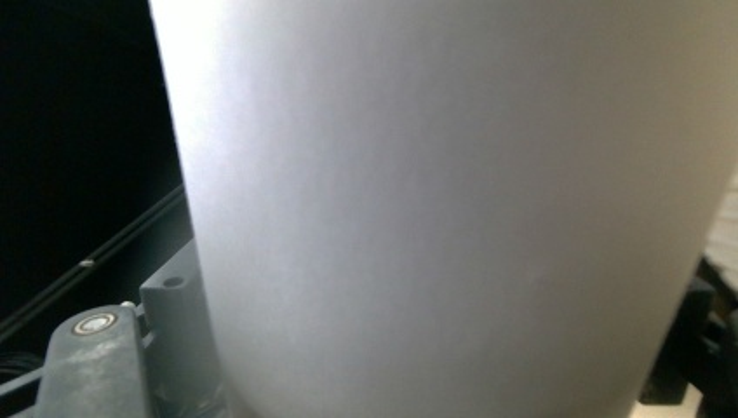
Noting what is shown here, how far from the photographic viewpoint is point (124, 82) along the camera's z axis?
1.024 meters

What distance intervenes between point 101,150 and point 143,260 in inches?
12.37

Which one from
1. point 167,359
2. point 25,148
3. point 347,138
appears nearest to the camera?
point 347,138

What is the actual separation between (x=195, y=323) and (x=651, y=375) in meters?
0.089

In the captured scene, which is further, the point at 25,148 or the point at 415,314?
the point at 25,148

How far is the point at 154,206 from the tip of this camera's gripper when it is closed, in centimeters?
113.7

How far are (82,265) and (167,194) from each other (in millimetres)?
275

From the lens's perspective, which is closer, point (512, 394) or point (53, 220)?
point (512, 394)

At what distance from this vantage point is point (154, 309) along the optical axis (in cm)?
6.9

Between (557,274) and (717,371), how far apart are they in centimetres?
4.2

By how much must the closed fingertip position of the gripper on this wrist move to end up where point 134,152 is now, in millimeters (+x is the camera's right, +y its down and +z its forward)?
(-654, -162, 927)

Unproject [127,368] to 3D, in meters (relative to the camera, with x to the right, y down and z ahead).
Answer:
(-0.037, 0.024, 0.057)

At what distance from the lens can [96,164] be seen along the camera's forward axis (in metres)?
0.983

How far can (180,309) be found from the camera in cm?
6.9

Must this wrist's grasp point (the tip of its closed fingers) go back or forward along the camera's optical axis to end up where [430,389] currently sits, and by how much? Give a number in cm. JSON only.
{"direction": "back", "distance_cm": 5.4}

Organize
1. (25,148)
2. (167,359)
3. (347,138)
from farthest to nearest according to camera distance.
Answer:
(25,148) → (167,359) → (347,138)

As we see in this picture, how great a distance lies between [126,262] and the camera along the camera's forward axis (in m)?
1.029

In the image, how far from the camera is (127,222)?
3.381ft

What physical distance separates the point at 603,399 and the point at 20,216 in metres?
1.192

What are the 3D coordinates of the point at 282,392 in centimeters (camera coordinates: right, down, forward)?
(-1.5, 3.2, 6.5)

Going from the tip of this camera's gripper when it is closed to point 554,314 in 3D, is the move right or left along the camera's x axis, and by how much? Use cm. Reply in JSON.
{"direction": "right", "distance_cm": 1.8}

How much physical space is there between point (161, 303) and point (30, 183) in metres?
1.135

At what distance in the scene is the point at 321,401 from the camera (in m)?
0.063

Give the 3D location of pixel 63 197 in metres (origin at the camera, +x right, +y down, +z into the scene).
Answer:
(-0.761, -0.027, 0.937)

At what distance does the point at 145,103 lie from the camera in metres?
1.056

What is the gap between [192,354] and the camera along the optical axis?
0.239 ft

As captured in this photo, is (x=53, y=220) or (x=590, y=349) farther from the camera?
(x=53, y=220)
